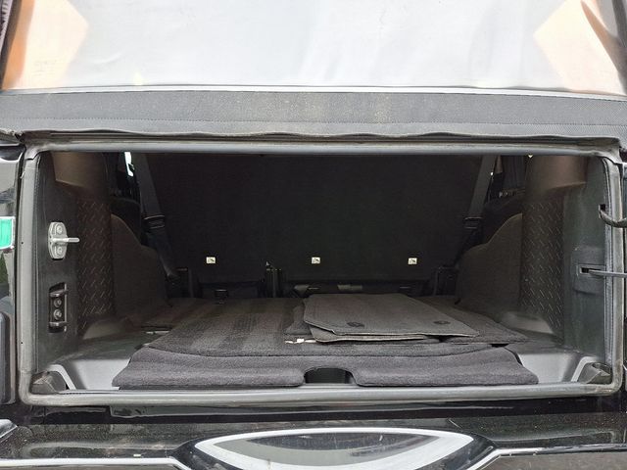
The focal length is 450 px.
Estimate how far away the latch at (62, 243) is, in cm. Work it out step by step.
Opposite edges: (60, 221), (60, 260)
Physical size ≈ 8.1 cm
Size in pixels = 260 - 221 = 39 px
Depth = focal length × physical size / size in pixels = 450 × 8.1 / 39 = 93.5 cm
